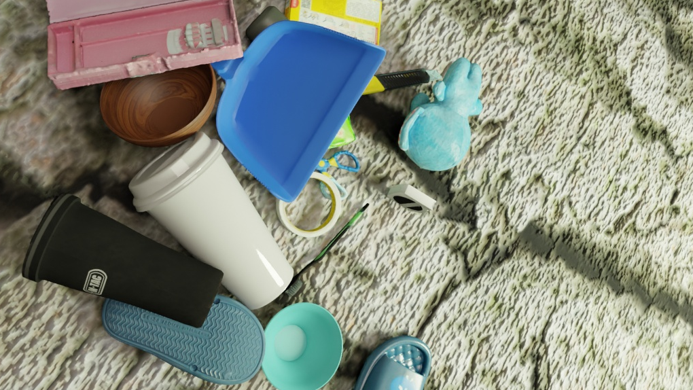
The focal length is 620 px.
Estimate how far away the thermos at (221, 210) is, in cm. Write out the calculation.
Edges: (165, 151), (254, 309)
Physical size across the line of sight ≈ 23.4 cm
Size in pixels = √((254 − 165)² + (309 − 151)²) = 181 px
Distance = focal length × physical size ÷ size in pixels = 620 × 23.4 ÷ 181 = 80.2 cm
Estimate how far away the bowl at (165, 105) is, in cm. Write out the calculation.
Edges: (101, 116), (216, 95)
Physical size across the line of sight ≈ 15.0 cm
Size in pixels = √((216 − 101)² + (116 − 95)²) = 117 px
Distance = focal length × physical size ÷ size in pixels = 620 × 15.0 ÷ 117 = 79.5 cm
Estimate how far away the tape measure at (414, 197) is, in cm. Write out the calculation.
Edges: (390, 186), (431, 210)
Physical size across the line of sight ≈ 7.1 cm
Size in pixels = √((431 − 390)² + (210 − 186)²) = 48 px
Distance = focal length × physical size ÷ size in pixels = 620 × 7.1 ÷ 48 = 91.7 cm
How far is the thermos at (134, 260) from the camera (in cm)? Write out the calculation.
Edges: (36, 229), (211, 306)
Physical size across the line of sight ≈ 22.6 cm
Size in pixels = √((211 − 36)² + (306 − 229)²) = 191 px
Distance = focal length × physical size ÷ size in pixels = 620 × 22.6 ÷ 191 = 73.4 cm
